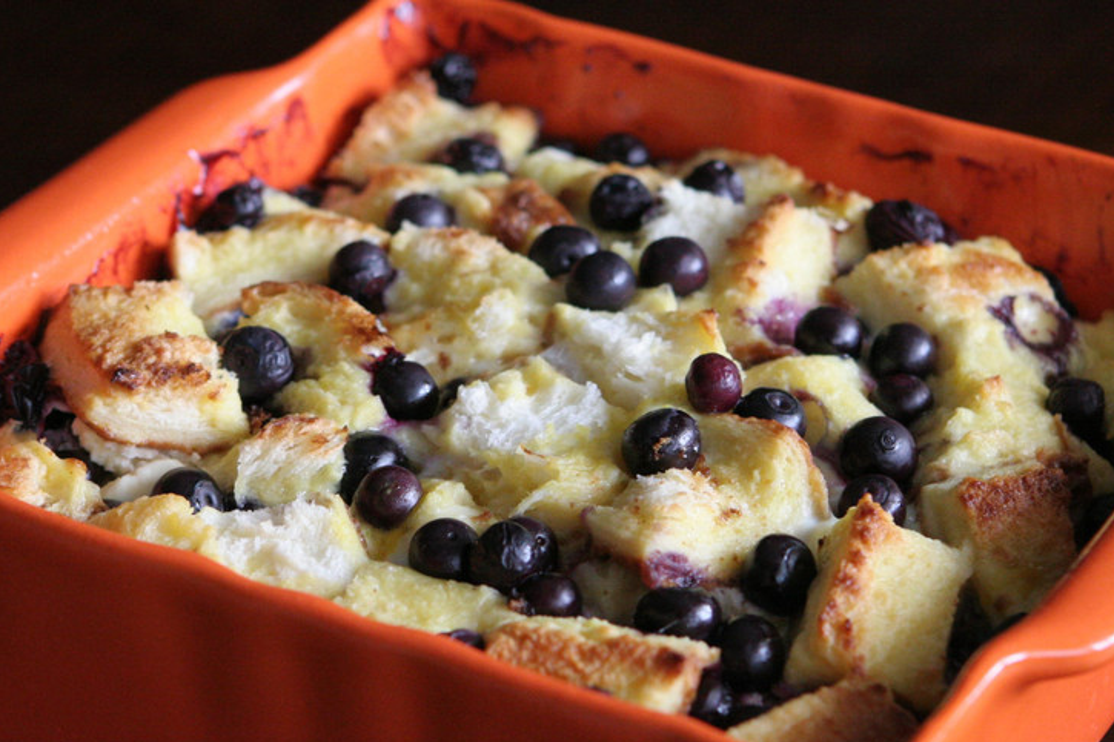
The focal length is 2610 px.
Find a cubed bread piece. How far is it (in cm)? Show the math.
Location: (254, 538)
Edges: (94, 516), (364, 556)
Size in pixels = sqrt((364 - 94)**2 + (556 - 516)**2) = 273 px
Physical size ~ 4.6 cm
Distance from the camera = focal length * physical size / size in pixels = 2610 * 4.6 / 273 = 44.0 cm
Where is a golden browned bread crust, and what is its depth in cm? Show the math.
Location: (607, 658)
Edges: (487, 639), (699, 676)
Size in pixels = sqrt((699 - 487)**2 + (676 - 639)**2) = 215 px
Physical size ~ 3.4 cm
Distance from the camera = focal length * physical size / size in pixels = 2610 * 3.4 / 215 = 41.3 cm
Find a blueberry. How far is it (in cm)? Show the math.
Location: (678, 613)
Edges: (636, 609), (721, 618)
Size in pixels = sqrt((721 - 636)**2 + (618 - 609)**2) = 85 px
Physical size ~ 1.4 cm
Distance from the camera = focal length * physical size / size in pixels = 2610 * 1.4 / 85 = 43.0 cm
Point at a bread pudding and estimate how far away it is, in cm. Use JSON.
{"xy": [606, 420], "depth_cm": 47.6}
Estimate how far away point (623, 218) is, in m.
0.538
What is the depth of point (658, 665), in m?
0.405
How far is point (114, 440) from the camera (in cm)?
47.7
